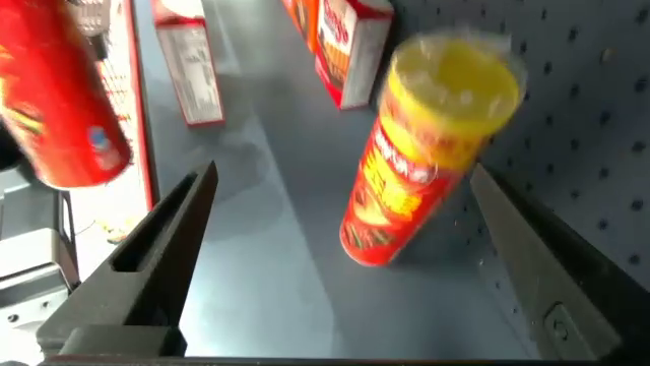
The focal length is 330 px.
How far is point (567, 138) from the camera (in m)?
0.228
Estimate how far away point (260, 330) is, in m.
0.296
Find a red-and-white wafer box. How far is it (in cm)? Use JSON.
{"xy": [179, 16], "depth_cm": 31.6}
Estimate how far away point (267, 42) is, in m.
0.518
